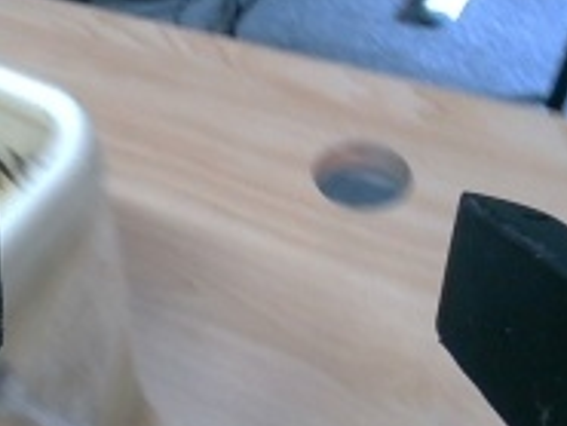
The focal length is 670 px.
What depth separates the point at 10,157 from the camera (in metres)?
0.210

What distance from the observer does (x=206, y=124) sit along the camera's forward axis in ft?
1.278

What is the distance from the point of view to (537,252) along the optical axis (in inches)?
3.46

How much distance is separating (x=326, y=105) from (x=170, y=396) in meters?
0.199

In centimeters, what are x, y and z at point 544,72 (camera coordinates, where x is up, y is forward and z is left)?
(27.1, 138.5, -48.5)

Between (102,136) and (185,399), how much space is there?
0.178 meters

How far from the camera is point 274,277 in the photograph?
31.6 cm

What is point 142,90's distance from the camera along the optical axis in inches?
16.21

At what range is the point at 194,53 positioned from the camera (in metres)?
0.437

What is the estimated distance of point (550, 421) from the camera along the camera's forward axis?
86 millimetres

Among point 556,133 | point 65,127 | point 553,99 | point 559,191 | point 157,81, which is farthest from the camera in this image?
point 553,99

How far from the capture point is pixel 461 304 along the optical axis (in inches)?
4.10

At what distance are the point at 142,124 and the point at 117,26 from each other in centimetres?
11.4

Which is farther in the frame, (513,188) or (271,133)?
(271,133)

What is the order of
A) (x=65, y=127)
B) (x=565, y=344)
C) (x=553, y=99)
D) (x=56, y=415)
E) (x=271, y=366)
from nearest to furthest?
(x=565, y=344)
(x=65, y=127)
(x=56, y=415)
(x=271, y=366)
(x=553, y=99)

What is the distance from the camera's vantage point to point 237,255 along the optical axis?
325 millimetres

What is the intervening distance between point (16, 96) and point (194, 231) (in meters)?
0.162

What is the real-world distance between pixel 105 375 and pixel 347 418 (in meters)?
0.101

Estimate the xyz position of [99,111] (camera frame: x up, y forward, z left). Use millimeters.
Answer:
(63, 398, 114)

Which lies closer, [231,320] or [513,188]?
[231,320]

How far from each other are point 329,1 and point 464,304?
1569mm

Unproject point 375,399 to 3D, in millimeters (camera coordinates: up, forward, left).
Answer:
(-74, 277, -35)

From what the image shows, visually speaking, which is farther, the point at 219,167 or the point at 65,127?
the point at 219,167
